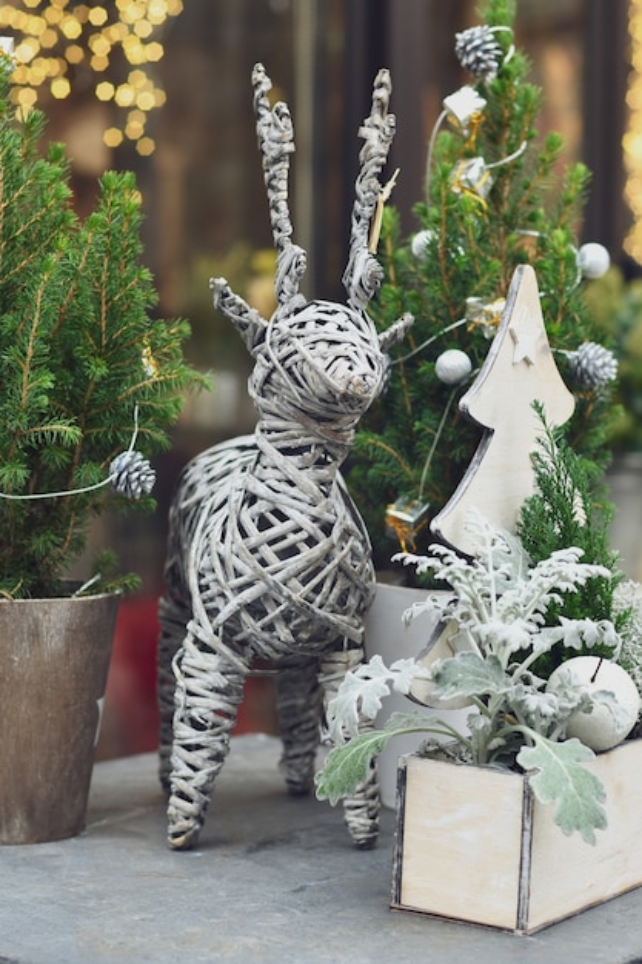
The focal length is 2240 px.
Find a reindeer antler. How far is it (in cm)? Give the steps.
Pixel: (277, 190)
Edge pixels: (259, 63), (290, 310)
Size in pixels = sqrt((290 - 259)**2 + (310 - 63)**2) = 249 px
Physical size ~ 15.4 cm
Distance from the camera = focal length * physical size / size in pixels = 2240 * 15.4 / 249 = 138.5 cm
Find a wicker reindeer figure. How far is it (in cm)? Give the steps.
Pixel: (276, 508)
Edge pixels: (183, 847), (381, 77)
Size in pixels = sqrt((381 - 183)**2 + (847 - 77)**2) = 795 px
Physical size ~ 49.8 cm
Distance from the camera = focal length * physical size / size in pixels = 2240 * 49.8 / 795 = 140.3 cm
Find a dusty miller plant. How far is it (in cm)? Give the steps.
Pixel: (490, 676)
Edge pixels: (333, 803), (579, 550)
Size in pixels = sqrt((579 - 333)**2 + (803 - 550)**2) = 353 px
Physical size ~ 20.8 cm
Distance from the camera = focal length * physical size / size in pixels = 2240 * 20.8 / 353 = 132.0 cm
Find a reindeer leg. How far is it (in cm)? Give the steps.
Pixel: (200, 733)
Edge pixels: (182, 849), (211, 649)
Size in pixels = sqrt((211 - 182)**2 + (849 - 649)**2) = 202 px
Physical size ~ 12.9 cm
Distance from the camera = focal length * physical size / size in pixels = 2240 * 12.9 / 202 = 143.0 cm
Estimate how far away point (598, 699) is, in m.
1.294
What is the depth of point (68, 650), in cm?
143.7
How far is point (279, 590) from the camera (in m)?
1.384
